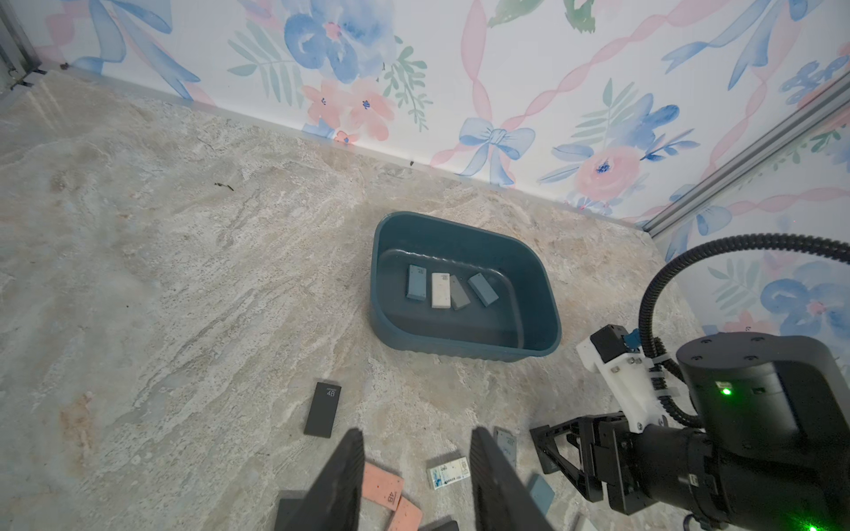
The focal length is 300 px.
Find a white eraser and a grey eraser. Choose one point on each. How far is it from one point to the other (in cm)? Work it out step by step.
White eraser: at (441, 292), depth ≈ 39.6 cm
Grey eraser: at (417, 273), depth ≈ 40.3 cm
Offset in the image plane ≈ 3.9 cm
Depth offset = 40.3 - 39.6 = 0.7 cm
Distance = √(offset in the image plane² + depth offset²) = √(3.9² + 0.7²) = 4.0 cm
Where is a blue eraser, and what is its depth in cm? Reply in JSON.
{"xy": [544, 494], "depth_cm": 32.0}
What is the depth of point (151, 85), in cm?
44.1
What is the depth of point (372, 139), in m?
0.535
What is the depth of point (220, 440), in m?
0.257
